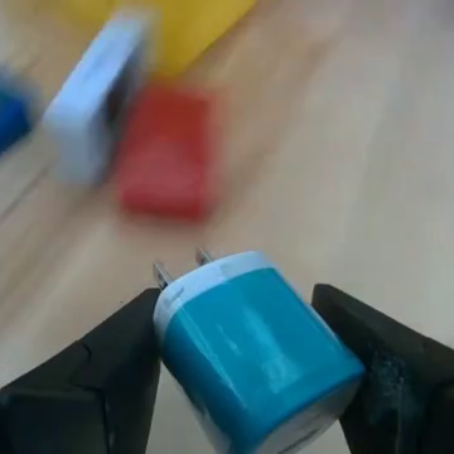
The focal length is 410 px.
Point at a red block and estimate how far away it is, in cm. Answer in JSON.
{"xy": [165, 157], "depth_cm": 15.3}
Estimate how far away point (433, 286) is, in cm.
15.7
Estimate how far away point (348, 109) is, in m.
0.21
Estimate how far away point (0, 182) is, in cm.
15.7
